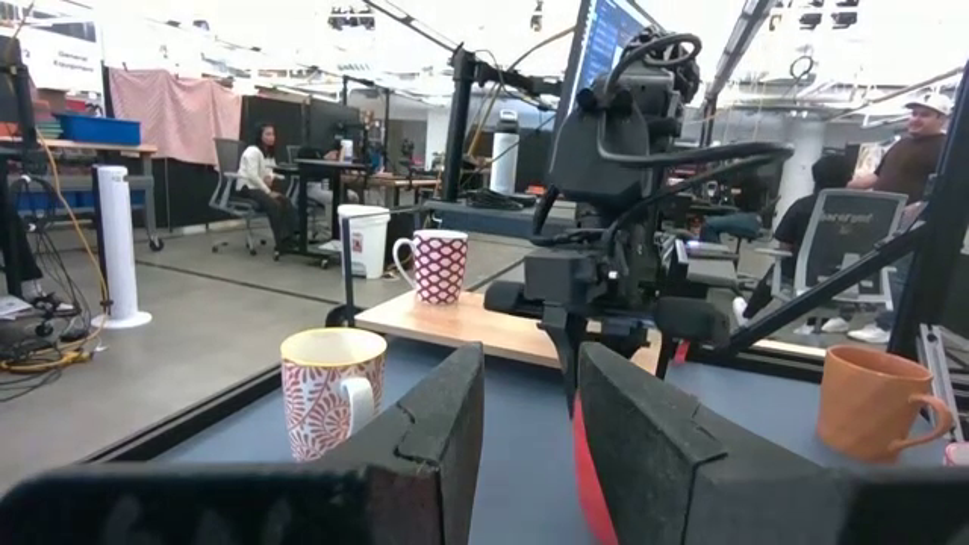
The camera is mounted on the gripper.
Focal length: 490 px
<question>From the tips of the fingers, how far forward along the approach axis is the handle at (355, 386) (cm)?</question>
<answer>21.9</answer>
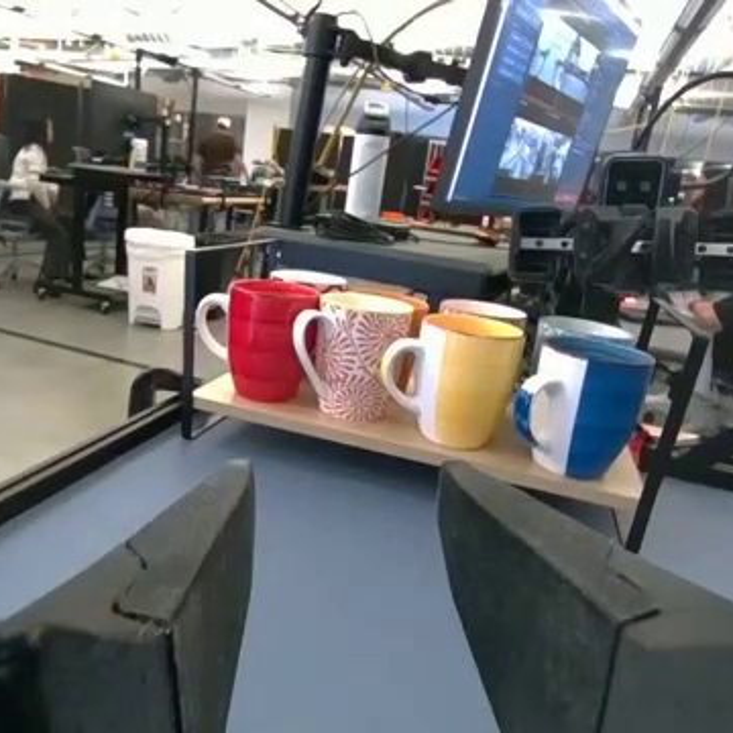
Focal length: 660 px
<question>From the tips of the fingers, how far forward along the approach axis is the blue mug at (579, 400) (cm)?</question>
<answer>37.0</answer>
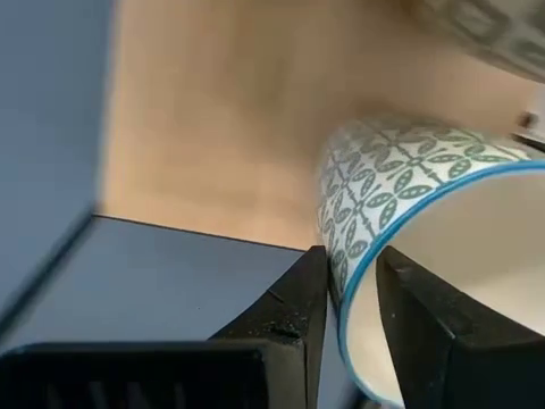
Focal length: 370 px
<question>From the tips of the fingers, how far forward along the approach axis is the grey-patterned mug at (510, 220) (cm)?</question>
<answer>1.5</answer>
